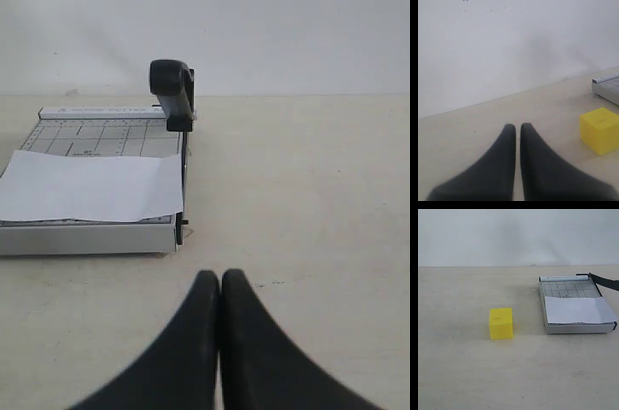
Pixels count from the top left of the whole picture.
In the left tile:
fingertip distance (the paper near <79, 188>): 313 millimetres
